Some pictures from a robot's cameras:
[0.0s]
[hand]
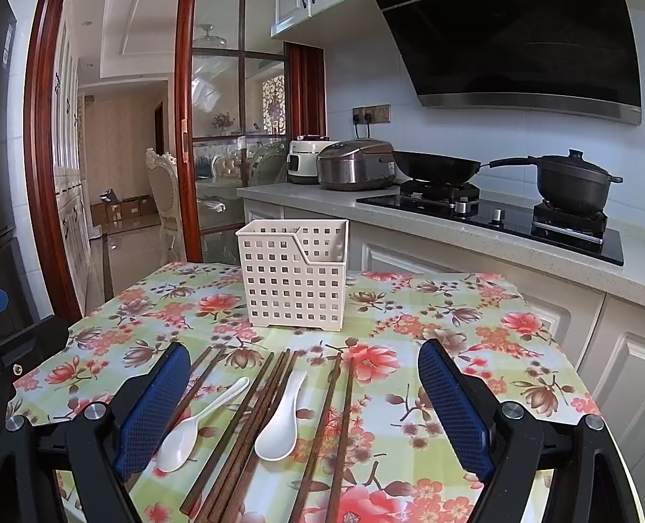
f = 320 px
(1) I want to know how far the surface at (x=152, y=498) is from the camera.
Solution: About 0.188 m.
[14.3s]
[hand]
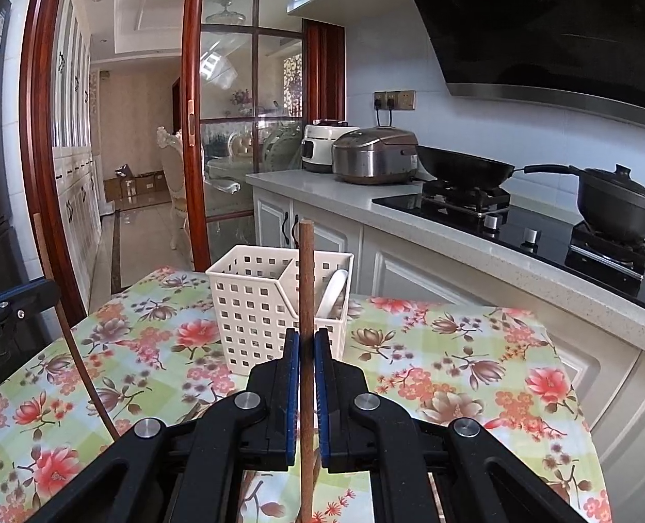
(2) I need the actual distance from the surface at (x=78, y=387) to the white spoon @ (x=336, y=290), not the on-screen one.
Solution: About 0.380 m.
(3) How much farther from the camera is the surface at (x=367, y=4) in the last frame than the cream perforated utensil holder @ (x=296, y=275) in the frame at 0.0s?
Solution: 0.653 m.
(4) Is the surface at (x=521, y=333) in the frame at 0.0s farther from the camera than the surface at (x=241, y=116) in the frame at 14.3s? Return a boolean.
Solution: False
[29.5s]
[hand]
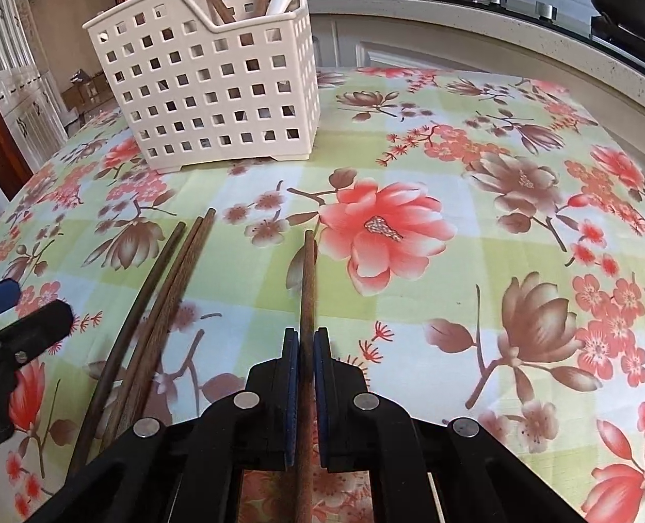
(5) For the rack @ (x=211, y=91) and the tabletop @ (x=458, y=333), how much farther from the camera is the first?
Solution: About 0.052 m.
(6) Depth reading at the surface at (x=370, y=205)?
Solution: About 0.189 m.
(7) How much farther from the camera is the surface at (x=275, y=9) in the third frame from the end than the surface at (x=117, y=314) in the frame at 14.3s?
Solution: 0.823 m.
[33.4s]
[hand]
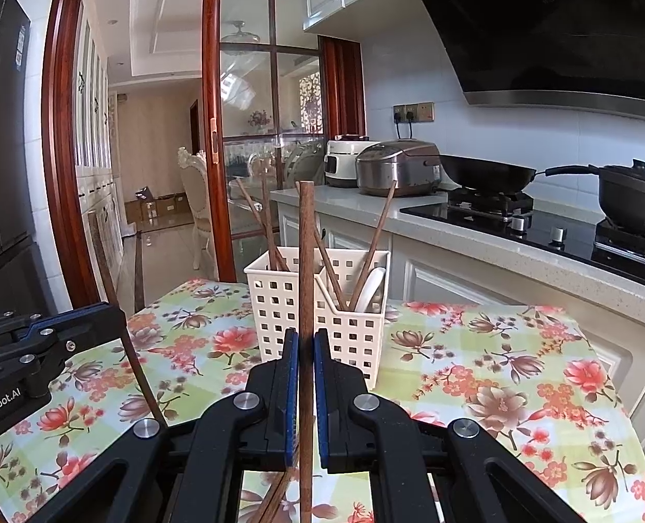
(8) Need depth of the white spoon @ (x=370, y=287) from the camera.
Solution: About 0.366 m.
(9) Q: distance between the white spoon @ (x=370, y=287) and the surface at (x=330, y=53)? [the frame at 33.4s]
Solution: About 1.676 m.
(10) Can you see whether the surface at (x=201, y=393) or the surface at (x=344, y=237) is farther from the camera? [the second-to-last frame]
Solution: The surface at (x=344, y=237).
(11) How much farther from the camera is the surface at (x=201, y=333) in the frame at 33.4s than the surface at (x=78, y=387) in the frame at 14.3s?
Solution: 0.166 m.
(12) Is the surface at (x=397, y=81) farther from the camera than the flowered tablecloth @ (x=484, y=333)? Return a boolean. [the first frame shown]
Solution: True
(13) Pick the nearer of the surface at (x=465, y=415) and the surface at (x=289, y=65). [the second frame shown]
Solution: The surface at (x=465, y=415).
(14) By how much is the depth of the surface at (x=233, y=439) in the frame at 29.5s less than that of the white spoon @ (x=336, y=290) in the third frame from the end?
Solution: 0.302 m.
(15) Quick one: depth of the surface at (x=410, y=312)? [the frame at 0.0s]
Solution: About 0.512 m.
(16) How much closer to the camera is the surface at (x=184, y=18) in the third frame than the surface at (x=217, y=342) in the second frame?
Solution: 0.308 m.
